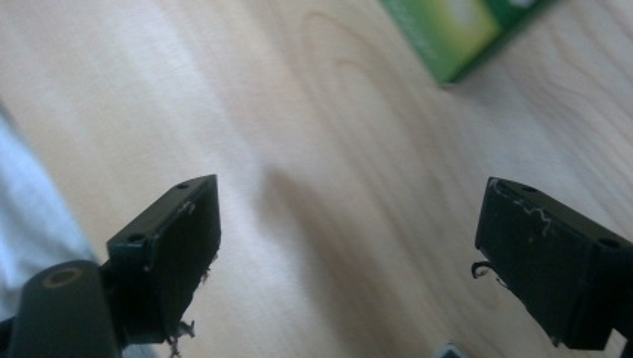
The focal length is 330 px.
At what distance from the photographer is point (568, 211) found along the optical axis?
7.1cm

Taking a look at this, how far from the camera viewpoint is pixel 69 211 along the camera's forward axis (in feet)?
0.440

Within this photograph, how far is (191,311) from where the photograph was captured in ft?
0.423

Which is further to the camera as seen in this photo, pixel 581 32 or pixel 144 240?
pixel 581 32

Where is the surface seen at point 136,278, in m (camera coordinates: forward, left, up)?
(0.062, 0.035, -0.019)

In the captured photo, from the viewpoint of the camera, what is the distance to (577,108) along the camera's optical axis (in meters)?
0.111

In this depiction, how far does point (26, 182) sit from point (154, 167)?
0.108m

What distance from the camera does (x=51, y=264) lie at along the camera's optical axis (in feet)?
0.651

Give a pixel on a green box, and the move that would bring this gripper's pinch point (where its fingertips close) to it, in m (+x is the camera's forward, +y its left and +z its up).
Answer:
(463, 29), offset (-0.031, -0.028, 0.044)

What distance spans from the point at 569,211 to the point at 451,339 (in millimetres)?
70

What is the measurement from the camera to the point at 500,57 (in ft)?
0.372

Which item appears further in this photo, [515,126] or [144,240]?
[515,126]

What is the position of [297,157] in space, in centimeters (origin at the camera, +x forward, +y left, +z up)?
(12.2, 0.7, 0.8)

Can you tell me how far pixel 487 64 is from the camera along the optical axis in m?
0.114

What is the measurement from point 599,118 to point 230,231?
0.138 metres

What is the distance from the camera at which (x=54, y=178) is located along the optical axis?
0.134 meters

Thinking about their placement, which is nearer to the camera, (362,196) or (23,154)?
(362,196)
